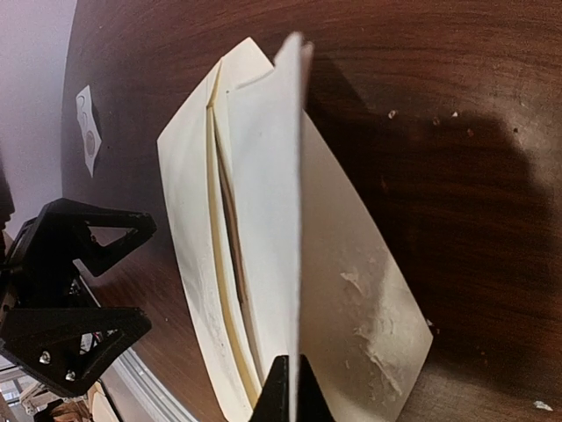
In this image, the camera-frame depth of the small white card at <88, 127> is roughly 30.5 centimetres.
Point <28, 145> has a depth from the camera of 45.7 centimetres.
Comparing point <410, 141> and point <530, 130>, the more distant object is point <410, 141>.
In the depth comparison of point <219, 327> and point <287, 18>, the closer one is point <287, 18>.
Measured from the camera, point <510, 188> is 7.3 centimetres away.
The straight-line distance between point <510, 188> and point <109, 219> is 21.2 centimetres.
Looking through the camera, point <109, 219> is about 17.4 centimetres away.
